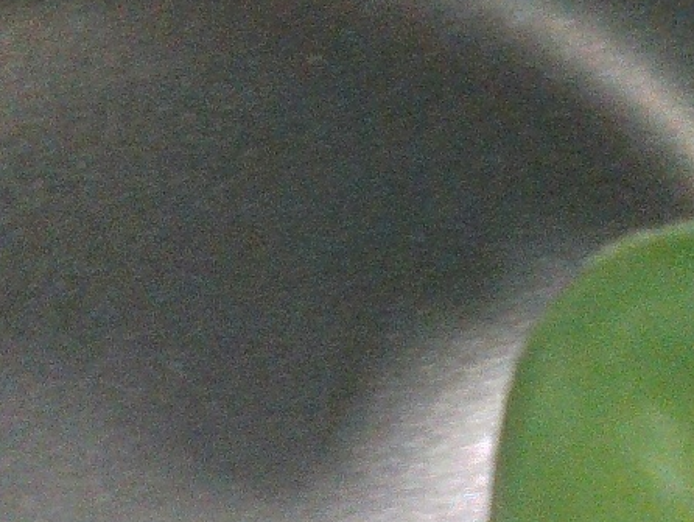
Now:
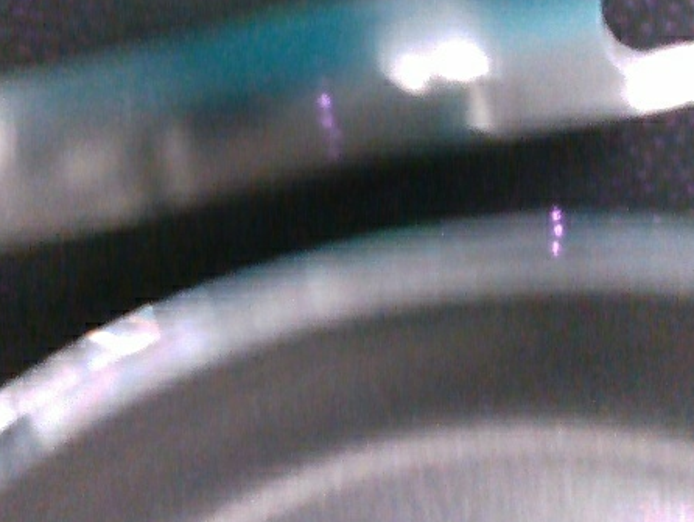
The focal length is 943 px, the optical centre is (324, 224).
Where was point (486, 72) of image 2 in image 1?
out of view
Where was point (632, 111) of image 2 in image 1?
out of view
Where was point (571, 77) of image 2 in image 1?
out of view
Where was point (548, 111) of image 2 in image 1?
out of view
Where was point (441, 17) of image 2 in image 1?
out of view
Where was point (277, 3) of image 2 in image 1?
out of view
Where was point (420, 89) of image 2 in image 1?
out of view
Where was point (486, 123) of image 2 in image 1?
out of view
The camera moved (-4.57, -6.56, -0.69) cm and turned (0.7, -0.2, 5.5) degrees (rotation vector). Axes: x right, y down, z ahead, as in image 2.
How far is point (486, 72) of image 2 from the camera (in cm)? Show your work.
Same point in image 1: out of view, so can't triangulate
Depth ≈ 12.9 cm
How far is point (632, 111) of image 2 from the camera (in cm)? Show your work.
Same point in image 1: out of view, so can't triangulate
Depth ≈ 13.4 cm
